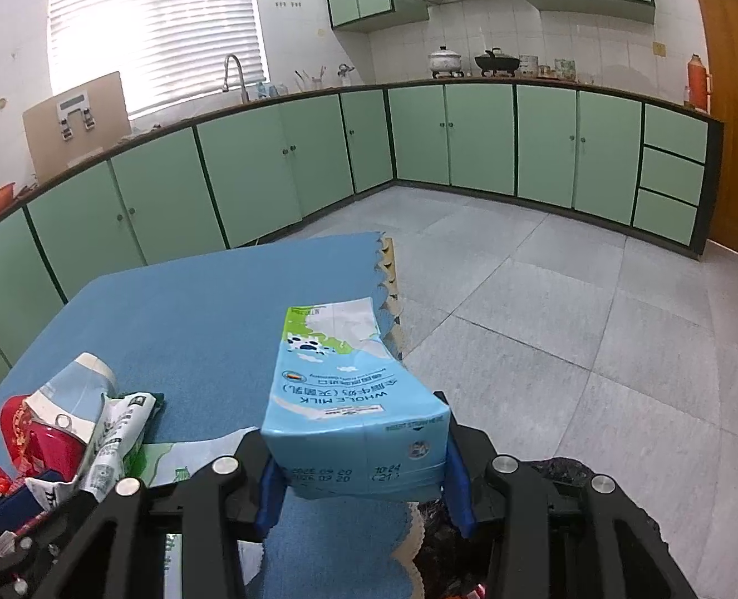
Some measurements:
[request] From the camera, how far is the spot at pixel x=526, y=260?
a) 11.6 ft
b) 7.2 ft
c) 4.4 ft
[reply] c
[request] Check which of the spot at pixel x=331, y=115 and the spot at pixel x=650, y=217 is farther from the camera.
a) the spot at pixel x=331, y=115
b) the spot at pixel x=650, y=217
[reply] a
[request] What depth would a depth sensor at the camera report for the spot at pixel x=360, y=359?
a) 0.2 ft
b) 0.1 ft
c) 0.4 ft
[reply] c
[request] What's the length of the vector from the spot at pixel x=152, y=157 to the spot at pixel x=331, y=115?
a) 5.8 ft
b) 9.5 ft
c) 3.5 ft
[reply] c
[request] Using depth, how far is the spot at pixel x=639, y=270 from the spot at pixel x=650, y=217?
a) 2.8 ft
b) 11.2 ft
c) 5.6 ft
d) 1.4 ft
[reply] d
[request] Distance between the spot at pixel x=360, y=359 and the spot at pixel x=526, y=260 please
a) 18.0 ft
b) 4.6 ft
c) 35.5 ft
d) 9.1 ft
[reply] b
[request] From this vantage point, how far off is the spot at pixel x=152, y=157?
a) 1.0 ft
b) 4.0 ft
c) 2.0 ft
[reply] b
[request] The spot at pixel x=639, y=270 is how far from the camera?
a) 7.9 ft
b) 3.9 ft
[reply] b
